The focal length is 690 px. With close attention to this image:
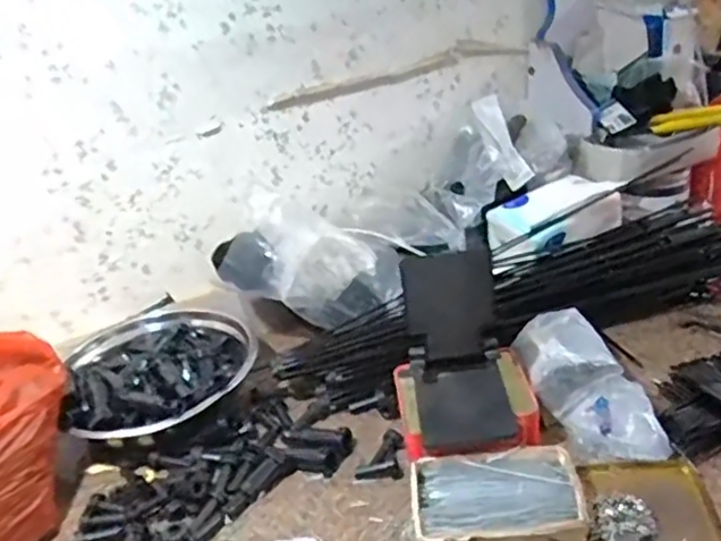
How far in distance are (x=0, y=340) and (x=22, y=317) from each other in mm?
169

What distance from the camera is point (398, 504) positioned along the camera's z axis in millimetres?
583

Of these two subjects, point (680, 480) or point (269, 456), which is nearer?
point (680, 480)

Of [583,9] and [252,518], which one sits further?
[583,9]

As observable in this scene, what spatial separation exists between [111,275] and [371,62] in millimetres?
395

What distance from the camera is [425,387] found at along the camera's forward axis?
0.620m

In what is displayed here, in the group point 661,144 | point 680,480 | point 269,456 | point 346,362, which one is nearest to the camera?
point 680,480

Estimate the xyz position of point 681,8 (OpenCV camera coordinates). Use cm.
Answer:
(46.1, -37.7, 95.2)

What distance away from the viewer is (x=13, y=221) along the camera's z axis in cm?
73.5

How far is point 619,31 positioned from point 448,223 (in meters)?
0.401

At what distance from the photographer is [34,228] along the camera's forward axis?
0.748m

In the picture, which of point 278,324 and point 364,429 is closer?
point 364,429

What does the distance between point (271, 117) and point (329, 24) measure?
13.0cm

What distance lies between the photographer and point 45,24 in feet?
2.265

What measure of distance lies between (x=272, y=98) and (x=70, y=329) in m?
0.340

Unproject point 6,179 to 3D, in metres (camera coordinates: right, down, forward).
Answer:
(-0.341, -0.088, 0.722)

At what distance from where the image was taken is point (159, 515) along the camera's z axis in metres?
0.594

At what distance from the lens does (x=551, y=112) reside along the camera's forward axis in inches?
37.46

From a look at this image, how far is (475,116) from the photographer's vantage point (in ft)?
3.056

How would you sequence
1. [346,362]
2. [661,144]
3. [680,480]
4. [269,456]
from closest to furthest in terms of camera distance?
[680,480] → [269,456] → [346,362] → [661,144]

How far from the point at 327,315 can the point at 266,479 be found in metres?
0.213

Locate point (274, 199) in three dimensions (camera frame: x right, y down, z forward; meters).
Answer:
(-0.089, -0.076, 0.752)

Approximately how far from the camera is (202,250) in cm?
84.4
